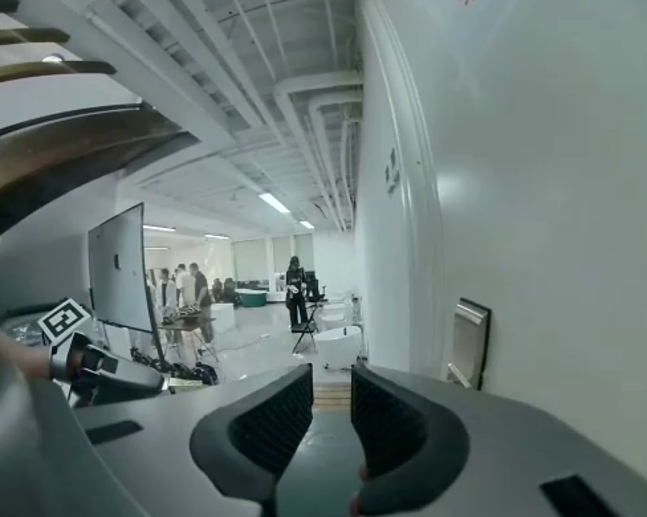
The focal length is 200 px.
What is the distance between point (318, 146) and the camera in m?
1.663

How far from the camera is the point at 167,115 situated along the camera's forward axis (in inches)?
42.37

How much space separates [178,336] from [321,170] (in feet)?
11.673

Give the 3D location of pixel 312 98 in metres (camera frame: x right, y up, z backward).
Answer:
(-0.077, 1.033, -1.104)

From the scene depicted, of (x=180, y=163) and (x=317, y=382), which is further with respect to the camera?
(x=317, y=382)

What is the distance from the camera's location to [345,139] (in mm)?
1500

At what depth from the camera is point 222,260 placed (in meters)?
4.260

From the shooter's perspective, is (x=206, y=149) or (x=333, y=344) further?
(x=333, y=344)

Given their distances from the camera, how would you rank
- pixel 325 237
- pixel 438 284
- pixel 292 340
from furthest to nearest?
pixel 325 237
pixel 292 340
pixel 438 284

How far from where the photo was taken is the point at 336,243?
471.3 centimetres

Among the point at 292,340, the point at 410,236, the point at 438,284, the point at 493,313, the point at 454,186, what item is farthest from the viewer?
the point at 292,340

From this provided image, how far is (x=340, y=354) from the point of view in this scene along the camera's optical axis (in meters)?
2.543

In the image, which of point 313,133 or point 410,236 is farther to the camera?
point 313,133

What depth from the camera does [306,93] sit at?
1.103 m

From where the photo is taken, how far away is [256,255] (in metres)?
4.486

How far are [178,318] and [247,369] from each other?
1.324 metres

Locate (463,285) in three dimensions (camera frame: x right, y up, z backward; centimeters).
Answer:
(19.9, -3.8, -24.9)

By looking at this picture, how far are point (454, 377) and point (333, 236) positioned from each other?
451.4 centimetres

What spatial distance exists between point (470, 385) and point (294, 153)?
265.2 centimetres

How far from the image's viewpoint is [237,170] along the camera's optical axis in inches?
98.69

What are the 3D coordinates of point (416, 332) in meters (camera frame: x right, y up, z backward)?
(0.200, -0.157, -0.389)

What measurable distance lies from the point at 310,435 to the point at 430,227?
1.638 metres

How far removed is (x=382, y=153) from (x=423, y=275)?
54.6cm
